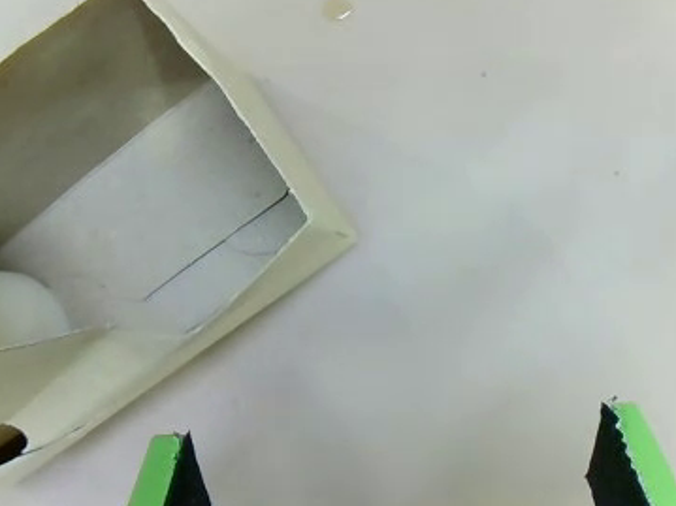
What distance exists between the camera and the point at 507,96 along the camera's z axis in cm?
23.8

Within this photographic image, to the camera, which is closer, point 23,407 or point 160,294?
point 23,407

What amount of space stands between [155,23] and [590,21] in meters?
0.156

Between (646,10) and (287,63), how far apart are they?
0.140 metres

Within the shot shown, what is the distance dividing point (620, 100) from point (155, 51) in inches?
6.44

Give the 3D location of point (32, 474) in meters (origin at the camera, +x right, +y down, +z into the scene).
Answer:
(-0.129, 0.093, 0.258)

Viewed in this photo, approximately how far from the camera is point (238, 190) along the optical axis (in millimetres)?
251

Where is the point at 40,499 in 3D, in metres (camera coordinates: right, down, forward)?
(-0.126, 0.103, 0.256)

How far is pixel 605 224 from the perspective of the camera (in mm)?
228

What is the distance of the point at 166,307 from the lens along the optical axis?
25.2cm

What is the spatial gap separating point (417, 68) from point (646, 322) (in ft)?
0.405

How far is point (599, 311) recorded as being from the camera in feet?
0.741

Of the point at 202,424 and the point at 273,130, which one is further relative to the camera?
the point at 202,424

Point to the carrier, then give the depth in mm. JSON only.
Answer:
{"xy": [113, 211], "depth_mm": 259}

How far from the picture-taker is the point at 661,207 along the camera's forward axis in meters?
0.225

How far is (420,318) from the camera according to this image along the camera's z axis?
23.6cm

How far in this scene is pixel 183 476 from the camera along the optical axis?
0.125 meters

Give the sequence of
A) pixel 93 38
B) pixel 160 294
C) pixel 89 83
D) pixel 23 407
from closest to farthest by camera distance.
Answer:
pixel 23 407
pixel 93 38
pixel 89 83
pixel 160 294
